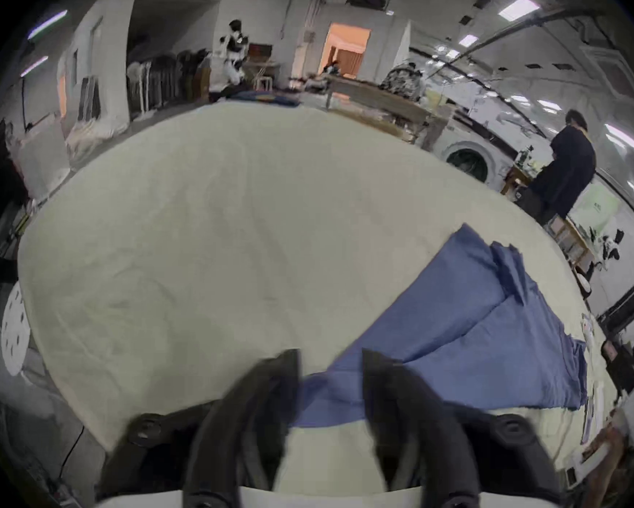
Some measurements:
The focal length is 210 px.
the spot at (402, 219) depth from viewpoint: 34.6 centimeters
the spot at (390, 207) depth from viewpoint: 36.1 centimeters
the spot at (502, 318) depth from viewpoint: 25.1 centimeters
the spot at (155, 291) depth from viewpoint: 17.5 centimeters
